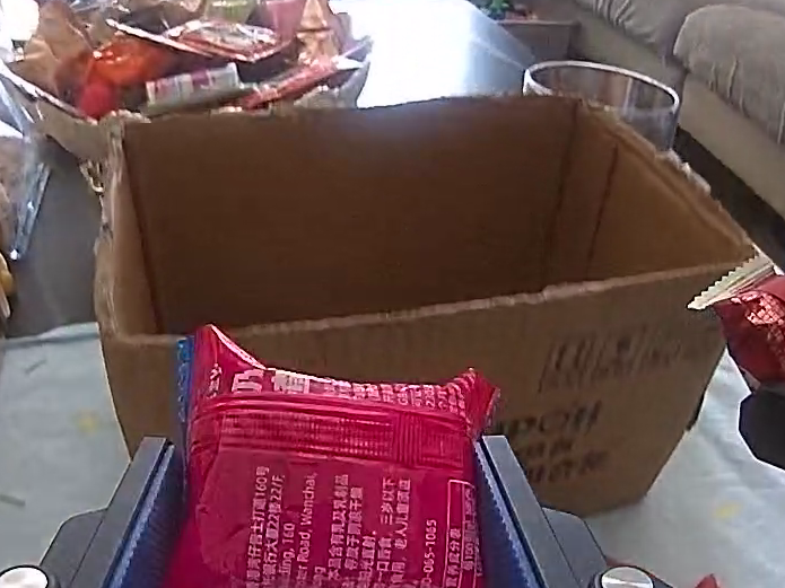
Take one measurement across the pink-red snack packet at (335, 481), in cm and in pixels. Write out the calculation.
True size ~ 4.7 cm
Edges: (184, 474), (475, 489)
Size in the image = sqrt((475 - 184)**2 + (489 - 474)**2) = 291 px
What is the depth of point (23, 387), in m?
0.37
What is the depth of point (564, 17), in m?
1.63
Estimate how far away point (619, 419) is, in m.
0.25
